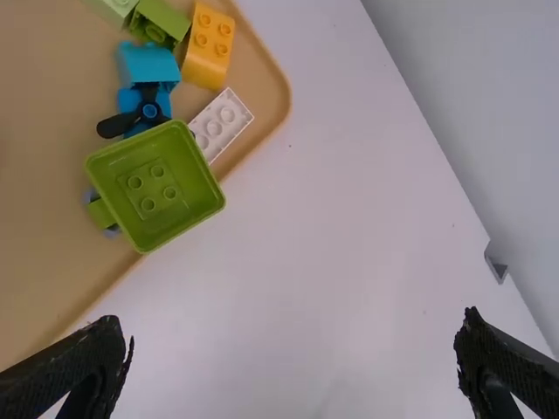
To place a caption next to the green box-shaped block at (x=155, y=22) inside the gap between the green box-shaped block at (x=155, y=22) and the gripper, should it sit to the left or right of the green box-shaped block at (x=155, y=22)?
Right.
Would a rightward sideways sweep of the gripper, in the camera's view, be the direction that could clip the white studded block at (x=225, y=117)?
No.
